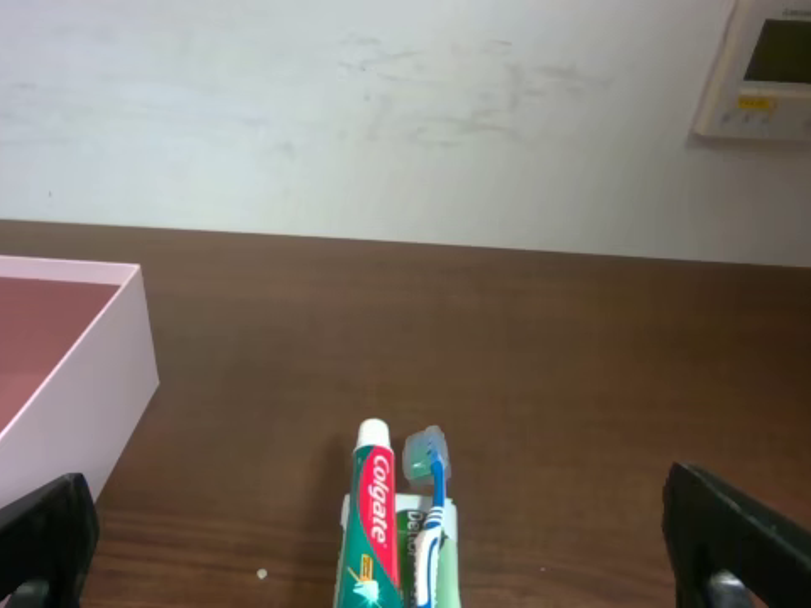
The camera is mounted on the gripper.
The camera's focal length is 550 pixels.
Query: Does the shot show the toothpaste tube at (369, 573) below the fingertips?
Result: Yes.
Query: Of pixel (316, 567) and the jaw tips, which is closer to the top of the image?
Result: The jaw tips are nearer the top of the image than pixel (316, 567).
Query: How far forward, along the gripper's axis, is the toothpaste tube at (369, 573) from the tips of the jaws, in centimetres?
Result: Estimated 8.1 centimetres.
